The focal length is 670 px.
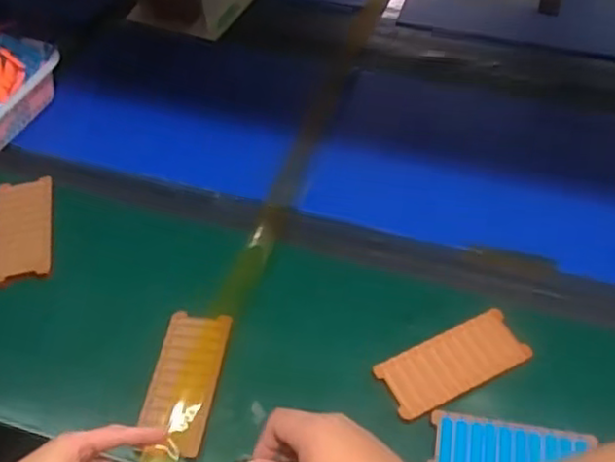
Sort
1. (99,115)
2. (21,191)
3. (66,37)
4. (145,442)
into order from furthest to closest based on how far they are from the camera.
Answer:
(66,37)
(99,115)
(21,191)
(145,442)

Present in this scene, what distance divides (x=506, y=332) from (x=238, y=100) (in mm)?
757

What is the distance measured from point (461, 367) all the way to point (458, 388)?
2.6 cm

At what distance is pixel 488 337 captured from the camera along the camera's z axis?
2.612 ft

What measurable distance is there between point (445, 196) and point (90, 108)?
0.67 metres

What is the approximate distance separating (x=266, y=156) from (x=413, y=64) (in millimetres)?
346

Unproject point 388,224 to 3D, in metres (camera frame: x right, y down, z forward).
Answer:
(0.136, -0.011, 1.114)

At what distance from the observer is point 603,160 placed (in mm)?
1026

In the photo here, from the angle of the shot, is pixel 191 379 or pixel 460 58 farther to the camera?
pixel 460 58

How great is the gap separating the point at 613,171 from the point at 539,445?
19.24 inches

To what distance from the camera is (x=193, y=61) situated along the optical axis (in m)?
1.28

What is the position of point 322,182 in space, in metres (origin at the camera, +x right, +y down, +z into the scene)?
(0.026, -0.081, 1.125)

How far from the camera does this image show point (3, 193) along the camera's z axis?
3.252ft

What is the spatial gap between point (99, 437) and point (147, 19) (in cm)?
90.4

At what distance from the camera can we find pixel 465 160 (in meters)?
1.10

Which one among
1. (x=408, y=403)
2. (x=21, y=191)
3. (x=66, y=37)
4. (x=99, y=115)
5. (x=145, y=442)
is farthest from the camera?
(x=66, y=37)

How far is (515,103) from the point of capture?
1133mm

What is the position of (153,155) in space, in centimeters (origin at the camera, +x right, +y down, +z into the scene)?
(-30.2, -14.8, 132.5)

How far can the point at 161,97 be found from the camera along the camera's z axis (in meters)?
1.30

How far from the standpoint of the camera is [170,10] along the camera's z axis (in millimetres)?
1248

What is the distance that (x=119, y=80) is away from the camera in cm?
125.5

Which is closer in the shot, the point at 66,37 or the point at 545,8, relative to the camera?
the point at 545,8

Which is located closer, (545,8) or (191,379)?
(191,379)
